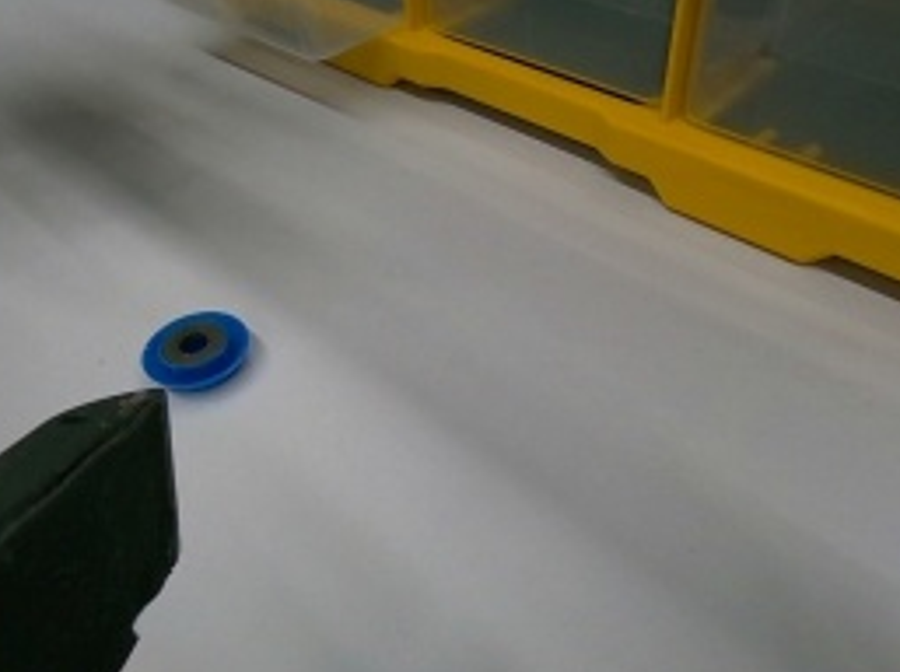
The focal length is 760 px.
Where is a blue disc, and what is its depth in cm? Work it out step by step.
Location: (194, 351)
Endpoints: (145, 351), (246, 351)
Size in pixels = 246 - 145 = 101 px
True size ≈ 2.8 cm
Depth = focal length × true size / size in pixels = 760 × 2.8 / 101 = 21.1 cm
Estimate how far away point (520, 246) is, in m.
0.247
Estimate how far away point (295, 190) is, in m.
0.277
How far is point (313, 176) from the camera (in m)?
0.283
